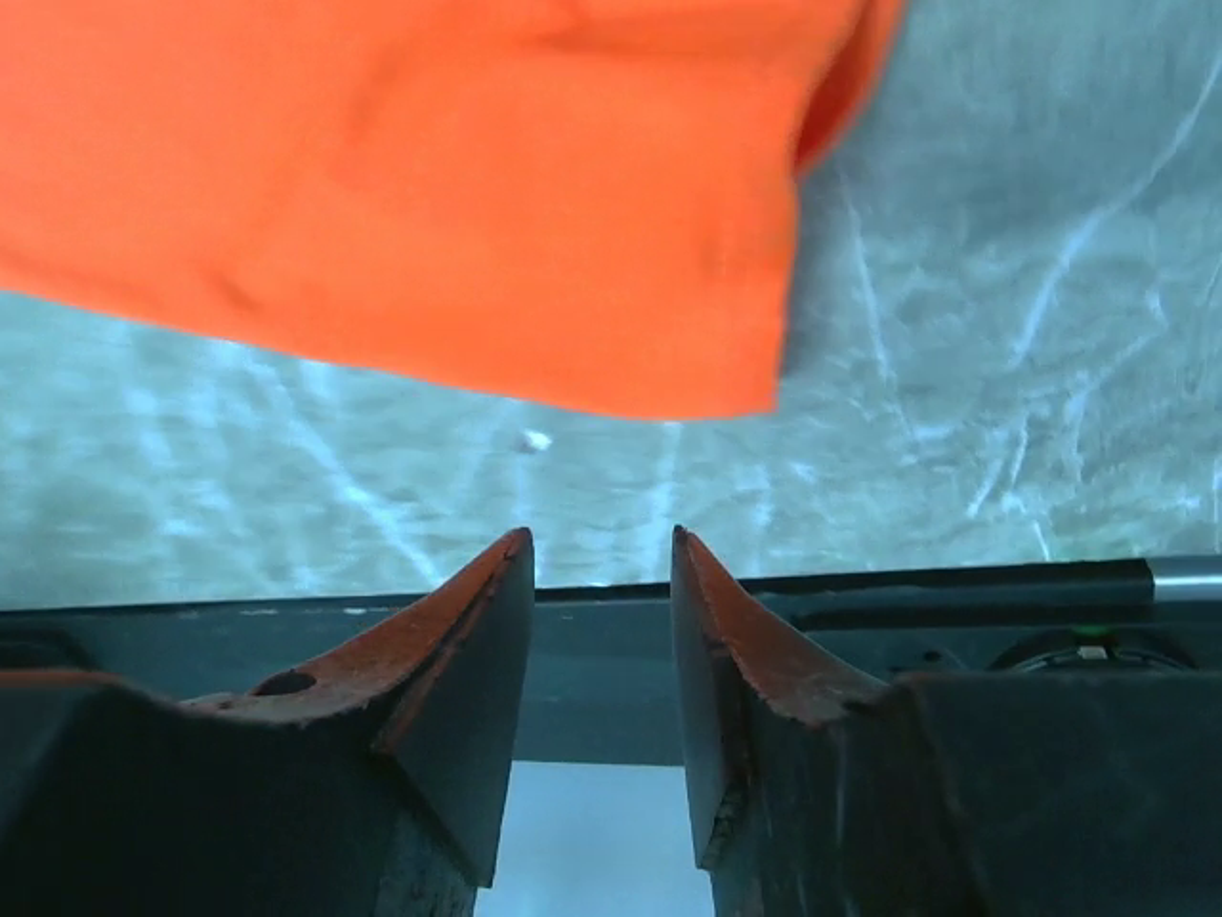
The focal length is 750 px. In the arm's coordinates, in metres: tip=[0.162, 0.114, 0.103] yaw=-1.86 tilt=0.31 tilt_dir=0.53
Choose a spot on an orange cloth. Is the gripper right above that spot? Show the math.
Orange cloth: pixel (524, 199)
Going straight down, the gripper lands at: (684, 324)
Gap right in the picture ≈ -0.047 m
Gap up in the picture ≈ 0.034 m
Picture right, in the arm's axes = (cos(yaw), sin(yaw)) = (cos(-1.86), sin(-1.86)) = (-0.285, -0.958)
Picture up, in the arm's axes = (-sin(yaw), cos(yaw)) = (0.958, -0.285)
Move = gap right * picture right + gap up * picture up = -0.047 * (-0.285, -0.958) + 0.034 * (0.958, -0.285) = (0.046, 0.035) m
Goal = tip + move = (0.162, 0.114) + (0.046, 0.035) = (0.208, 0.149) m
Distance to move = sqrt(0.046^2 + 0.035^2) = 0.058 m
Lined up (within 0.02 m)? 0.058 >= 0.02, so no
